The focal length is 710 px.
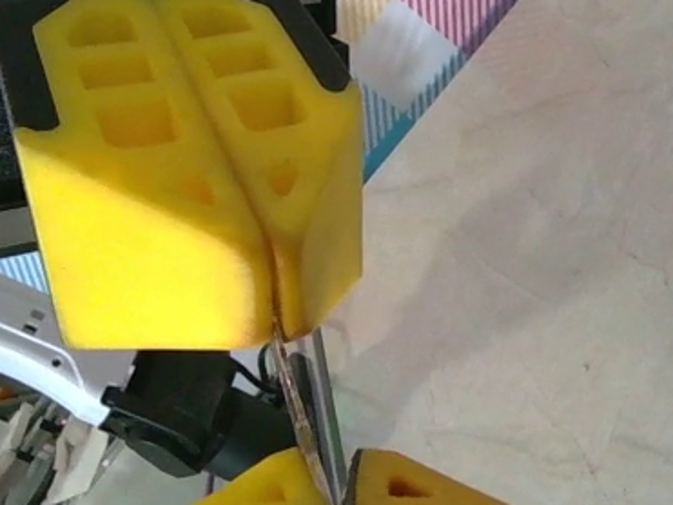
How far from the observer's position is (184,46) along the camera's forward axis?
10.8 centimetres

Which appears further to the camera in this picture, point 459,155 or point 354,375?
point 459,155

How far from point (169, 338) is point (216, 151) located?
25mm

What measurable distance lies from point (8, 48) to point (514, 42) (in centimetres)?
56.2

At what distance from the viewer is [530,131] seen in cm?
51.0

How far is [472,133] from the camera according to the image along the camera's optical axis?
582 mm

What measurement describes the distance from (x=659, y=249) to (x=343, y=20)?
446 mm

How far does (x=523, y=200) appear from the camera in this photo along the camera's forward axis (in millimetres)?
474

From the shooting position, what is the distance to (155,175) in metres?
0.088

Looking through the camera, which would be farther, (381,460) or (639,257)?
(639,257)

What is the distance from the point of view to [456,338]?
0.456 m

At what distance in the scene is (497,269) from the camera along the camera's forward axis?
0.458 meters

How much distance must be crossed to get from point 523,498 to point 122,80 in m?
0.307

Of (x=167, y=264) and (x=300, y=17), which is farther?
(x=300, y=17)

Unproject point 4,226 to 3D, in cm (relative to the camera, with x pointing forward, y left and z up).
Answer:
(15.5, 7.3, 0.6)

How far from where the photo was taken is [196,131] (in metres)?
0.095

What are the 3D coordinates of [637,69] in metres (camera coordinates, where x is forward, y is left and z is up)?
(0.444, -0.189, 0.115)
